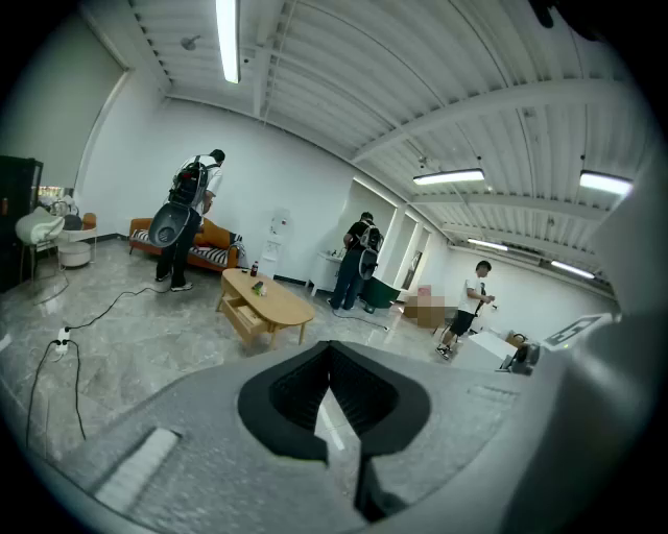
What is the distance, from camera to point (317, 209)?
2987 millimetres

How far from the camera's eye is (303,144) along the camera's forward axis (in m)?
2.512

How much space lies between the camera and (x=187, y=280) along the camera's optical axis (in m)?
1.644

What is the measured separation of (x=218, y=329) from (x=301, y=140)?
3.229 m

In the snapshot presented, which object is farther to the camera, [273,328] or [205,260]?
[205,260]

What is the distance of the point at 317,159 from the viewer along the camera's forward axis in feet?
8.867

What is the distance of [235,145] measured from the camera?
2.067m

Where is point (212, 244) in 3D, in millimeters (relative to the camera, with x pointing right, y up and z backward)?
(-1765, 313, -2026)

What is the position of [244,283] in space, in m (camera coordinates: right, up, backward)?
(-0.771, -0.159, -1.310)

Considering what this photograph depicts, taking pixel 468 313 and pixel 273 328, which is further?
pixel 468 313

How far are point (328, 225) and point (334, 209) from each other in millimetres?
369

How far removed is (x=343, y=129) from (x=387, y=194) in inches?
75.19

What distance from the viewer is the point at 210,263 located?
6.178 ft

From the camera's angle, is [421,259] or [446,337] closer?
[446,337]

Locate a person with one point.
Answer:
[188, 219]

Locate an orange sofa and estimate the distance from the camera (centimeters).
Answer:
(198, 242), 179.4 centimeters

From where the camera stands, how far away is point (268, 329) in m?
1.002

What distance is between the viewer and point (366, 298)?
3472 mm

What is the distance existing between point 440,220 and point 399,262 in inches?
77.73
